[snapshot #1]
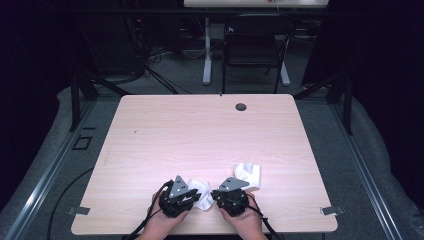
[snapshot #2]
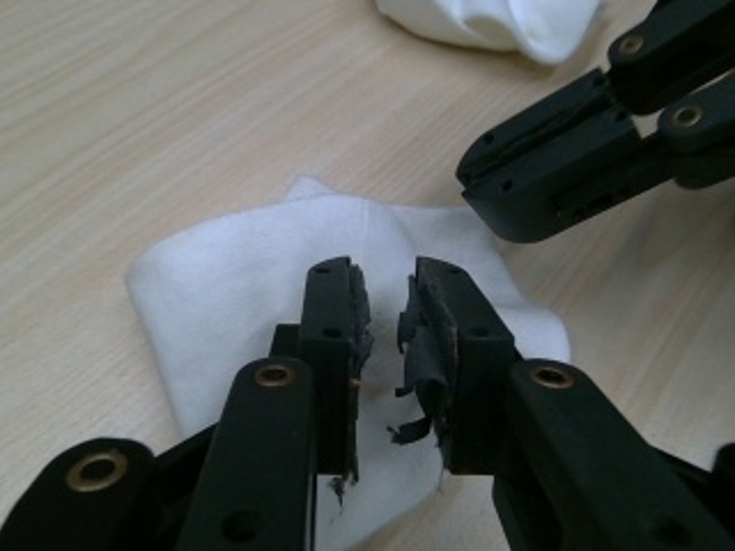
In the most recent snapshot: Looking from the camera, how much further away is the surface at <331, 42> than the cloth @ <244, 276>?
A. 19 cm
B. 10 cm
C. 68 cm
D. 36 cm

B

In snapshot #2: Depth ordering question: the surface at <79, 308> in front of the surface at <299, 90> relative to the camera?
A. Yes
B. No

A

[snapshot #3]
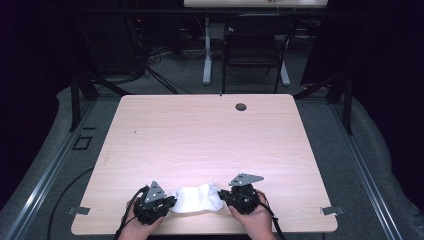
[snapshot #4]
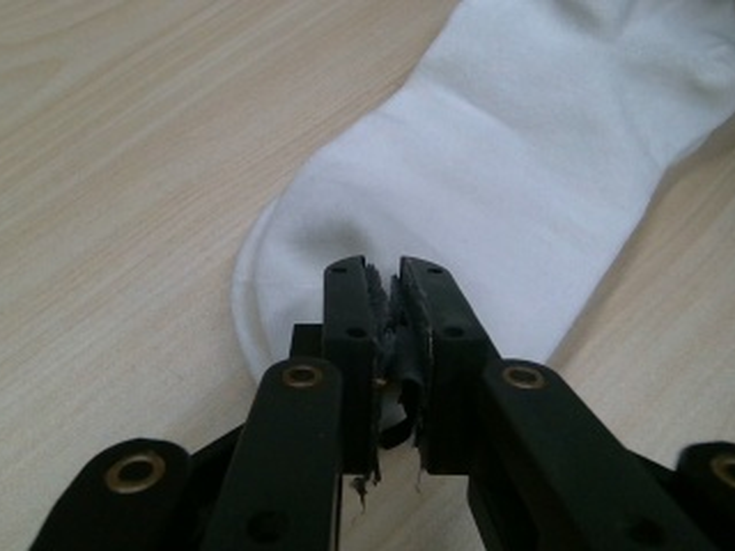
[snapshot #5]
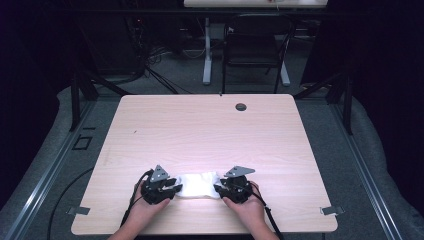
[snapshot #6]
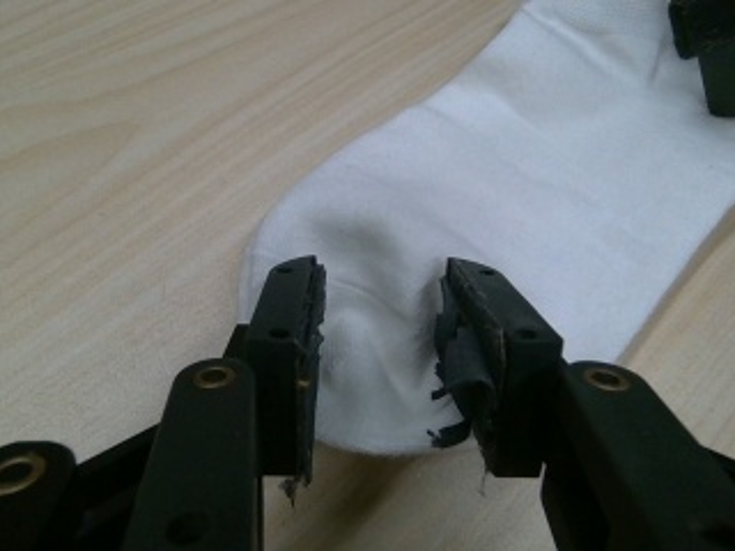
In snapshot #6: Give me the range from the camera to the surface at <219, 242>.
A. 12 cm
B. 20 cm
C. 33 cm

A

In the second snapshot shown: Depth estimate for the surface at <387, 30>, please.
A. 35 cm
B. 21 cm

B

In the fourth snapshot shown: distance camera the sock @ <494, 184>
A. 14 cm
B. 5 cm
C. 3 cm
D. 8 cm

A

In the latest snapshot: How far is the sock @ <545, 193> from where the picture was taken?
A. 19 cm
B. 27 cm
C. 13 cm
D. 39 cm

C

